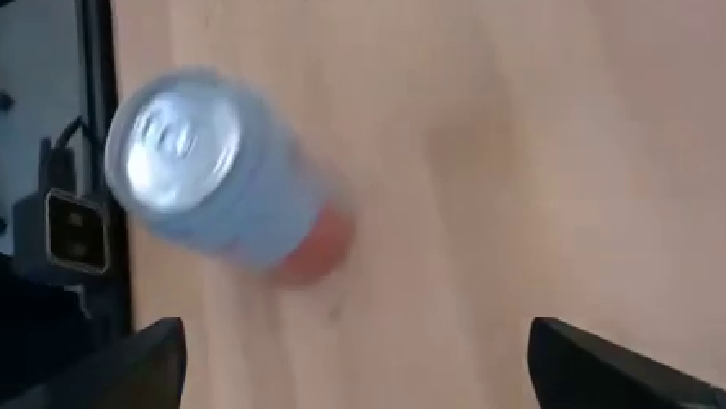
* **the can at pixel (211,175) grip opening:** 6 cm
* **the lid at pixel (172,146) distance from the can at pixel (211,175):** 2 cm
